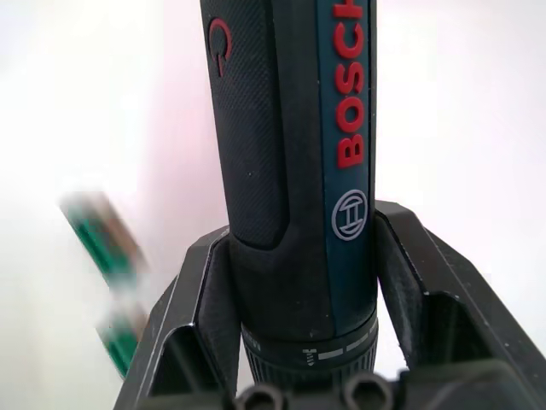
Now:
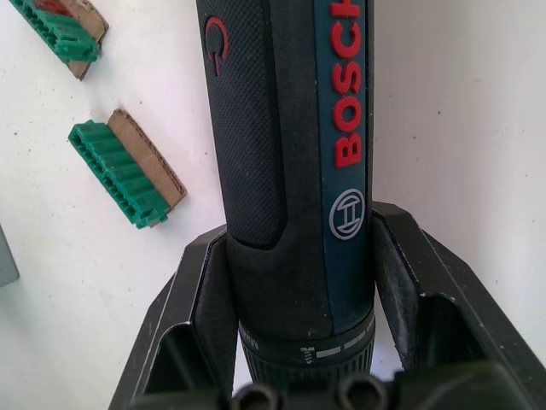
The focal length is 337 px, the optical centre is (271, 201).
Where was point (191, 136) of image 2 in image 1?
[138, 297]
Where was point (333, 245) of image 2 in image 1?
on the gripper
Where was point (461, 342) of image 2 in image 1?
on the gripper
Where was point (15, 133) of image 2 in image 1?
out of view
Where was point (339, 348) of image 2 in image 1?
on the gripper
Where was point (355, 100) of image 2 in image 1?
on the gripper
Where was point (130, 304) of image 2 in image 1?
out of view
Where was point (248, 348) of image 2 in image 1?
on the gripper
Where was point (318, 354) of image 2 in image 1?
moved
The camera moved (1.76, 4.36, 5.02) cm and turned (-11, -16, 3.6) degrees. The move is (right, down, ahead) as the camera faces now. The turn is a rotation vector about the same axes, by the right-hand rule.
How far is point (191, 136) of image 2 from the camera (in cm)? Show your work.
In image 1: (138, 297)
Lens distortion: small
Without the rotation = (138, 297) rotated by (11, 16, -3.6) degrees = (245, 230)
Disparity in y = 230 − 136 = 94 px
Pixels from centre = 230 − 201 = 29 px
Depth = (focal length × move down − pixels from centre × move ahead) / disparity = (337 × 4.36 − 29 × 5.02) / 94 = (1469.32 − 145.58) / 94 = 1323.74 / 94 = 14.1 cm
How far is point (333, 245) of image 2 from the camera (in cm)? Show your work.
In image 1: it moves with the camera, so can't triangulate
Depth ≈ 7.2 cm
